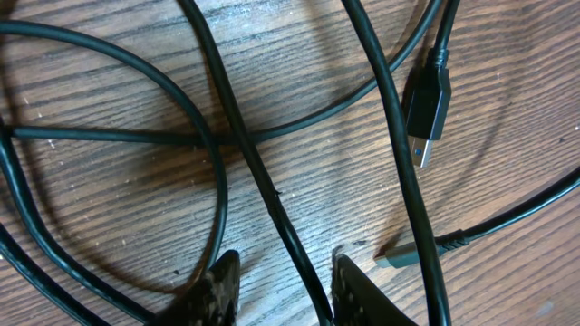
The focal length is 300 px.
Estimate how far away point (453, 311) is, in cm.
17.2
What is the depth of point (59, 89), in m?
0.099
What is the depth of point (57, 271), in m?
0.114
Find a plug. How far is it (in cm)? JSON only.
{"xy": [430, 95], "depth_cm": 12.2}
